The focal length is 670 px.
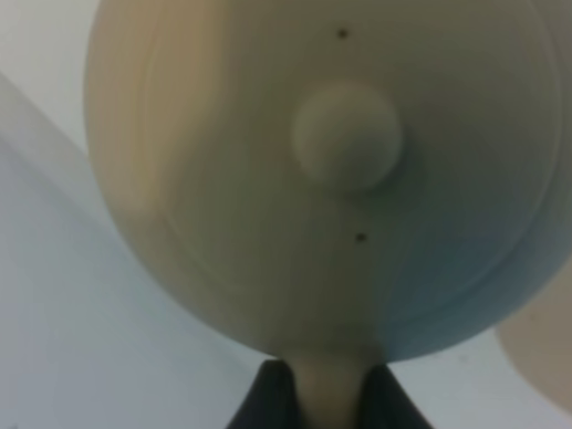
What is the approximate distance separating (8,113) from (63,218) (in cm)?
5.2

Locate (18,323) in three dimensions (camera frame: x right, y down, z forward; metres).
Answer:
(-0.122, 0.050, 0.312)

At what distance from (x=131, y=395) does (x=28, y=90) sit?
152 mm

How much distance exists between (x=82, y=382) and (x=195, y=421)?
0.060 metres

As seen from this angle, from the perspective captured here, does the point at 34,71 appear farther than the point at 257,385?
Yes

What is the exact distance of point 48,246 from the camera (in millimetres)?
315

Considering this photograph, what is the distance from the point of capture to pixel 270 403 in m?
0.103

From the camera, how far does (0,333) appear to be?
0.309 m

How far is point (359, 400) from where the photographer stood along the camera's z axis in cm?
10.6

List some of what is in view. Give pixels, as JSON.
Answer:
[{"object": "brown teapot", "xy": [347, 137]}]

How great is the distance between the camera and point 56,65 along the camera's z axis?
0.268m

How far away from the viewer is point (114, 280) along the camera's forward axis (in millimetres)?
324

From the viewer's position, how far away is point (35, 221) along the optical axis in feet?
1.026

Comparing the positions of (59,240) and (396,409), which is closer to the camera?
(396,409)

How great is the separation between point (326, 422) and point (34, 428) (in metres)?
0.263

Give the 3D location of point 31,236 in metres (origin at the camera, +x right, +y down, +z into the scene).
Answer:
(-0.116, 0.010, 0.312)

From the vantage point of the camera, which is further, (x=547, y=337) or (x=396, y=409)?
(x=547, y=337)

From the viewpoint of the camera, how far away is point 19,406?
1.050 ft
